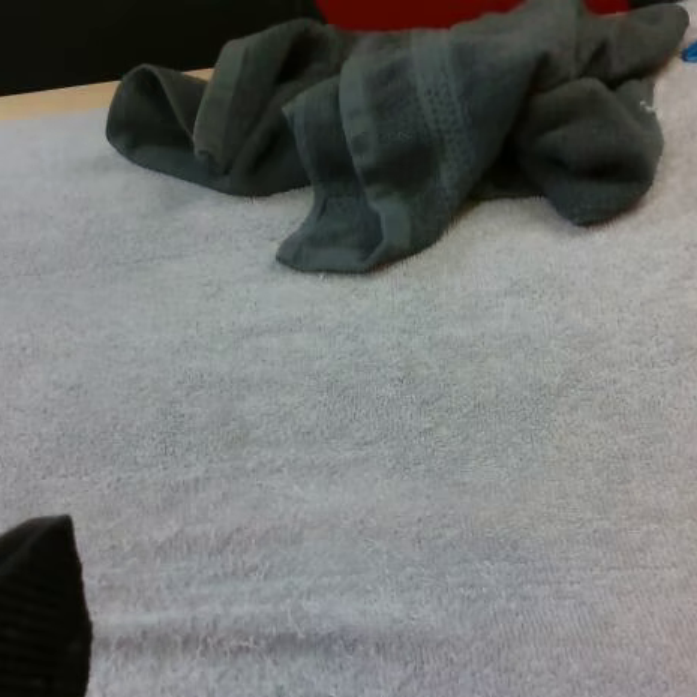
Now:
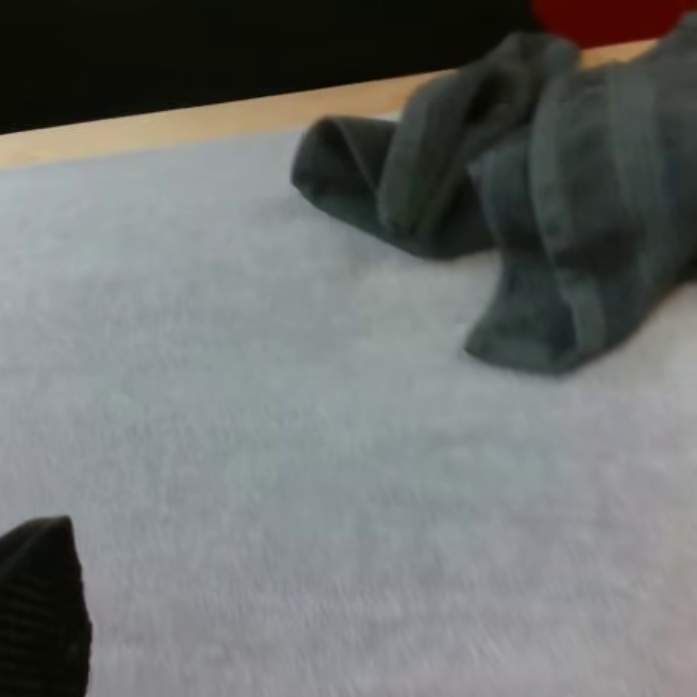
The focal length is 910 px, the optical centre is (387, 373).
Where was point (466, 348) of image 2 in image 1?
[279, 259]
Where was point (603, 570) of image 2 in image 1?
[407, 416]
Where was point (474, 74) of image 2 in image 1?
[287, 30]
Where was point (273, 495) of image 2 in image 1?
[71, 392]
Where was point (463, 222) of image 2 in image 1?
[277, 160]
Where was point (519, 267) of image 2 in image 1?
[330, 196]
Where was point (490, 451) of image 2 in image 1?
[300, 337]
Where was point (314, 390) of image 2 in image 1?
[121, 304]
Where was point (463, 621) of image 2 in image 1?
[269, 473]
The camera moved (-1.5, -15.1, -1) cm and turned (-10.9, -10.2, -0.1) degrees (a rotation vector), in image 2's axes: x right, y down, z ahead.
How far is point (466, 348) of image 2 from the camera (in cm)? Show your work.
Match in image 1: (279, 259)
Lens distortion: small
Without the rotation = (279, 259) rotated by (10.9, 10.2, 0.1) degrees = (441, 77)
Parallax in y = 77 - 348 = -271 px
Pixels from centre = 77 - 373 = -296 px
Depth = (focal length × move down - pixels from centre × move ahead) / parallax = (910 × (-15.1) - (-296) × (-1)) / (-271) = (-13741 - 296) / (-271) = -14037 / (-271) = 51.8 cm
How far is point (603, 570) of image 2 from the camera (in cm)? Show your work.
Match in image 1: (407, 416)
Lens distortion: small
Without the rotation = (407, 416) rotated by (10.9, 10.2, 0.1) degrees = (573, 241)
Parallax in y = 241 - 570 = -329 px
Pixels from centre = 241 - 373 = -132 px
Depth = (focal length × move down - pixels from centre × move ahead) / parallax = (910 × (-15.1) - (-132) × (-1)) / (-329) = (-13741 - 132) / (-329) = -13873 / (-329) = 42.2 cm
